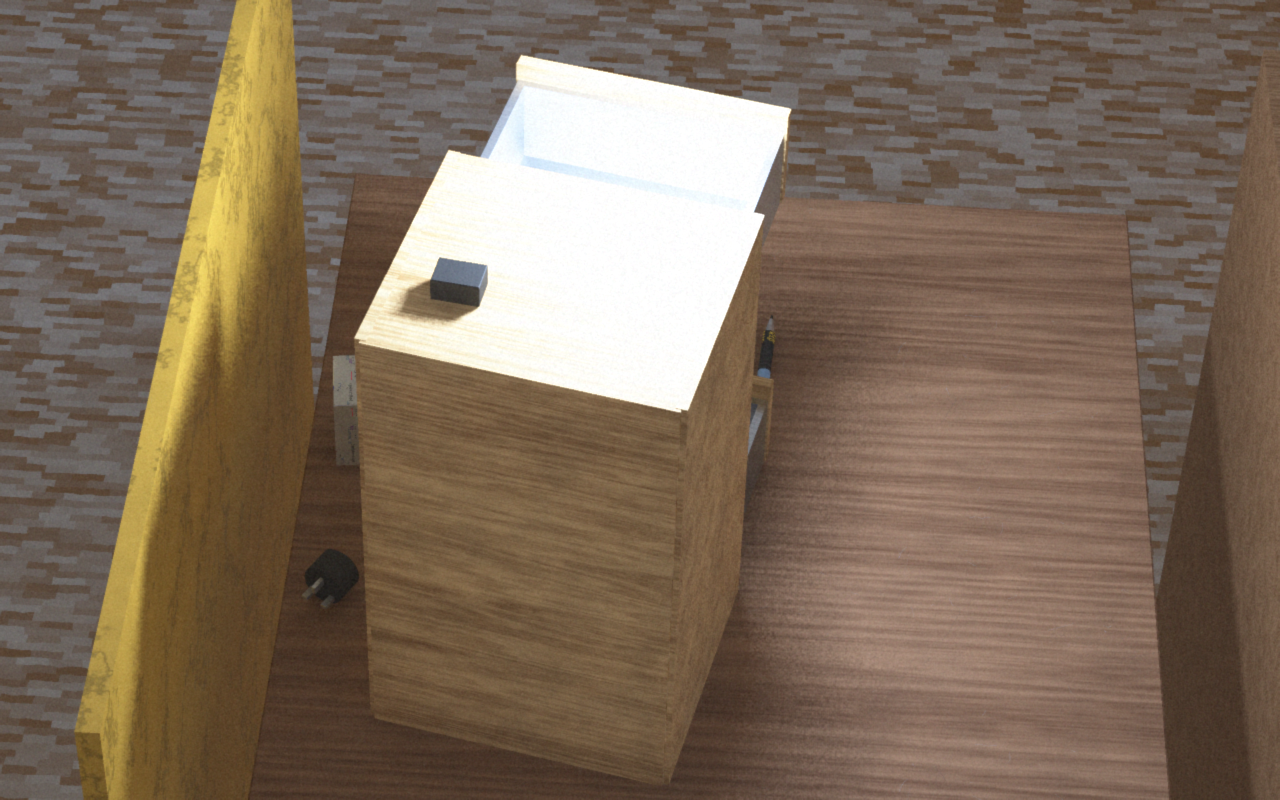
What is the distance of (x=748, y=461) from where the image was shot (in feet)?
10.977

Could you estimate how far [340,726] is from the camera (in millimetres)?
3200

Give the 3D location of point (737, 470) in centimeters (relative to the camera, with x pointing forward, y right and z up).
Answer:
(316.5, 9.0, -6.5)

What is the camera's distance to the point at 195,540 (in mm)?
3140

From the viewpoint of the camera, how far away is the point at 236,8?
334.3 centimetres

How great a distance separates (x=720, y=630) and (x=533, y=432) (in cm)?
46.6

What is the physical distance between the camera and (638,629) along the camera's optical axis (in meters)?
3.020

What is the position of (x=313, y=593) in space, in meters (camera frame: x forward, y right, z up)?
(3.285, -0.312, -0.185)

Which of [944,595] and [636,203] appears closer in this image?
[636,203]

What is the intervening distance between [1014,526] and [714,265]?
1.969 ft

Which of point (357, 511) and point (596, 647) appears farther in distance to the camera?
point (357, 511)

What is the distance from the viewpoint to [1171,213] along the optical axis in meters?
5.133

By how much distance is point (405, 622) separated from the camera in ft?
10.175

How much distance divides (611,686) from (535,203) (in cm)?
44.1

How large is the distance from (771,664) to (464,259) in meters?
0.563

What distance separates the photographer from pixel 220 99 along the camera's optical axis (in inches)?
127.69
